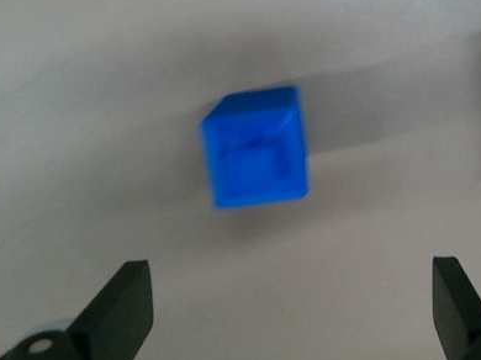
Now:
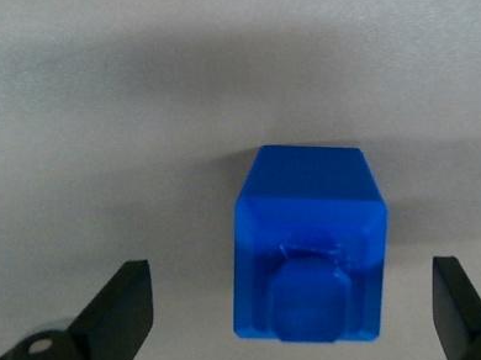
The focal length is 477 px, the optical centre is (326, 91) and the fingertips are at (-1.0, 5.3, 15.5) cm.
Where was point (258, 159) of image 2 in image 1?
[221, 102]
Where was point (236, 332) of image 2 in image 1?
[215, 206]
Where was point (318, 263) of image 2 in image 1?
[255, 146]
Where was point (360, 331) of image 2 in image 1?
[292, 188]
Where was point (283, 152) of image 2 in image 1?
[238, 95]
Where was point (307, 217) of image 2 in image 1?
[246, 122]
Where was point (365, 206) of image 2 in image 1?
[284, 110]
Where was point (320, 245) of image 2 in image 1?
[256, 137]
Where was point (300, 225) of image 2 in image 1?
[244, 129]
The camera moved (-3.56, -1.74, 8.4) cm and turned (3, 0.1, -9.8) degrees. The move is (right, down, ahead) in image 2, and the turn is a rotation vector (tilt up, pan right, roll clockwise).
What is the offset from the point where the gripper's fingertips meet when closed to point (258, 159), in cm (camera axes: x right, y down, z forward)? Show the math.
In image 1: (221, 102)
Lens distortion: small
With the camera's turn undone = (221, 102) rotated by (-3, -0.1, 9.8) degrees = (217, 109)
Parallax in y = 109 - 159 = -50 px
Pixels from centre = 109 - 91 = 18 px
Depth = (focal length * move down - pixels from centre * move ahead) / parallax = (477 * (-1.74) - 18 * 8.4) / (-50) = (-829.98 - 151.2) / (-50) = -981.18 / (-50) = 19.6 cm
Right of the camera = (x - centre x) * depth / focal length = (258 - 326) * 19.6 / 477 = -2.8 cm
Down from the camera = (y - centre y) * depth / focal length = (159 - 91) * 19.6 / 477 = 2.8 cm
From the fingertips = (right, down, depth) - fingertips = (-2.8, 2.8, 19.6) - (-1.0, 5.3, 15.5) = (-1.8, -2.5, 4.1) cm
Between the fingers? no
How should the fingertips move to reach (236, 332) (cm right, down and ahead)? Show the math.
In image 1: (215, 206)
Lens distortion: small
With the camera's turn undone = (215, 206) rotated by (-3, -0.1, 9.8) degrees = (192, 212)
Parallax in y = 212 - 332 = -120 px
Pixels from centre = 212 - 91 = 121 px
Depth = (focal length * move down - pixels from centre * move ahead) / parallax = (477 * (-1.74) - 121 * 8.4) / (-120) = (-829.98 - 1016.4) / (-120) = -1846.38 / (-120) = 15.4 cm
Right of the camera = (x - centre x) * depth / focal length = (236 - 326) * 15.4 / 477 = -2.9 cm
Down from the camera = (y - centre y) * depth / focal length = (332 - 91) * 15.4 / 477 = 7.8 cm
From the fingertips = (right, down, depth) - fingertips = (-2.9, 7.8, 15.4) - (-1.0, 5.3, 15.5) = (-1.9, 2.5, -0.1) cm
Between the fingers? no
